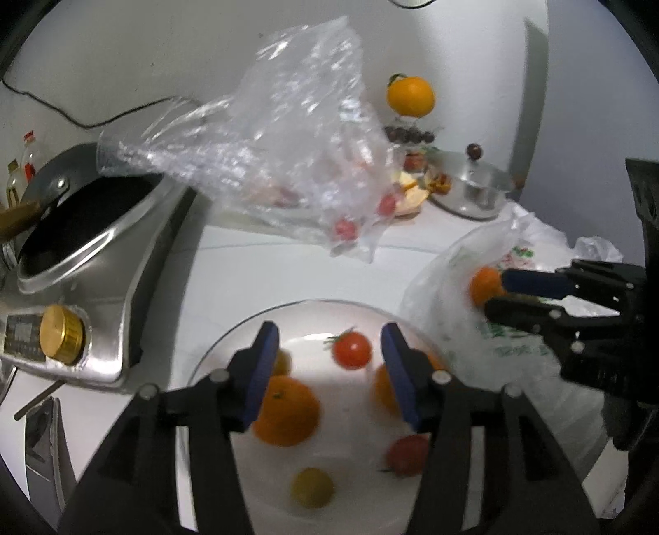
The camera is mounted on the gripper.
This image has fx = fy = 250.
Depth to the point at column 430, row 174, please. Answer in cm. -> 35.0 cm.
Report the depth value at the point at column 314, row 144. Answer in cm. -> 24.0 cm.
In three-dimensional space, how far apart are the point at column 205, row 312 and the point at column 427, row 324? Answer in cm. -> 20.2 cm.
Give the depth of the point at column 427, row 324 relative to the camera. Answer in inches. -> 8.0 in.
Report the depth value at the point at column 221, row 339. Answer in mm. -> 161 mm.
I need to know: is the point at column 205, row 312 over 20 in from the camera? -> No.
